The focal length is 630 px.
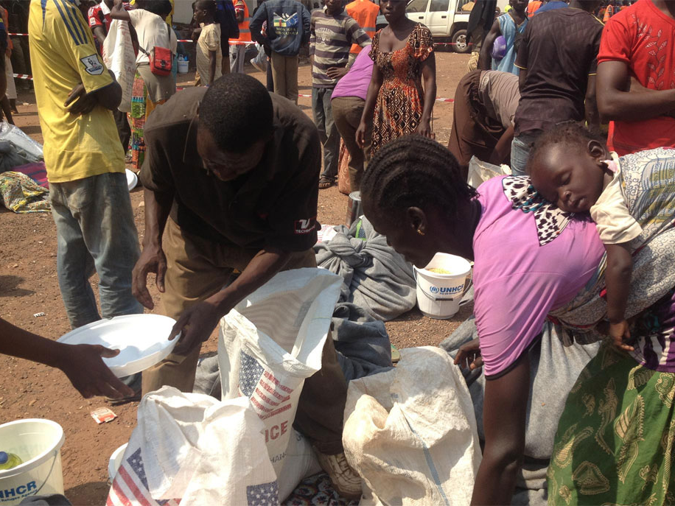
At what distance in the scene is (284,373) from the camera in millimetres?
2151

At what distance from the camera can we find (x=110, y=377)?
1.86 metres

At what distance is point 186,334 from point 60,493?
2.86ft

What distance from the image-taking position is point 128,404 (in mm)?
3209

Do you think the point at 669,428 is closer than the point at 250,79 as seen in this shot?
Yes

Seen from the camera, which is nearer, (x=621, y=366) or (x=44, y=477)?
(x=621, y=366)

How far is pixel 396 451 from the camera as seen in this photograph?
2.17 metres

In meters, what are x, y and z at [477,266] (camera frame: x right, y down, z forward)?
(0.34, 0.03, 1.50)

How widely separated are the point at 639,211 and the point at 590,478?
0.76m

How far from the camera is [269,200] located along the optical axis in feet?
7.72

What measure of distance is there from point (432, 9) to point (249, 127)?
1683cm

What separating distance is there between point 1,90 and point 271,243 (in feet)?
3.26

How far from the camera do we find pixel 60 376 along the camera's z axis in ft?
11.3

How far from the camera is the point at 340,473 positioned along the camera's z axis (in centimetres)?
256

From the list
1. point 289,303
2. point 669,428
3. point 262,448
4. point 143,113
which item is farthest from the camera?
point 143,113

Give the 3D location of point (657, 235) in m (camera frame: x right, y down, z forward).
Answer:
(0.81, -0.04, 1.57)

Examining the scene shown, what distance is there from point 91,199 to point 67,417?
108 cm

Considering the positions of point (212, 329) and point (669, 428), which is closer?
point (669, 428)

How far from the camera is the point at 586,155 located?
64.9 inches

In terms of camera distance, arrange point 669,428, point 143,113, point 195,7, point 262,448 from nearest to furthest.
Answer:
1. point 669,428
2. point 262,448
3. point 143,113
4. point 195,7

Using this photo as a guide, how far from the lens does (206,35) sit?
8602 millimetres

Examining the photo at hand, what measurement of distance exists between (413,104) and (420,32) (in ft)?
1.75

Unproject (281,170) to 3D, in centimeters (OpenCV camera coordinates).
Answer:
(-20, -30, 227)
